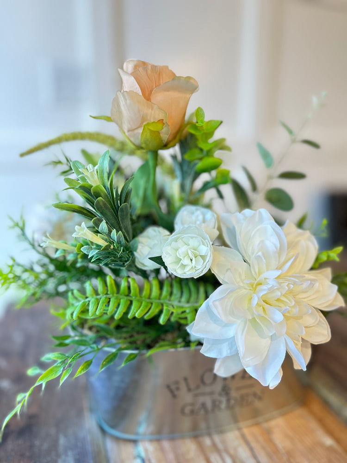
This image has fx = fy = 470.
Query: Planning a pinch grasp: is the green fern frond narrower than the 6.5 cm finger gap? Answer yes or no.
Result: yes
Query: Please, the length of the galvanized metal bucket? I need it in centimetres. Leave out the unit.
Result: 22.2
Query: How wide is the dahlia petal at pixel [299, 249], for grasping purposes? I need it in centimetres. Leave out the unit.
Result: 2.7
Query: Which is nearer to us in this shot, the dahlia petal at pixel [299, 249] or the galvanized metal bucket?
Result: dahlia petal
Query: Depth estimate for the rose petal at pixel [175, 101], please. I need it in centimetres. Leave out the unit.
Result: 39.8
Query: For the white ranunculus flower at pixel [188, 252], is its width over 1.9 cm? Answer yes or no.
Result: yes
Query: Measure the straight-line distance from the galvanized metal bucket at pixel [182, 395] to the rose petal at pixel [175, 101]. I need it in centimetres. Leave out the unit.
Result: 29.3
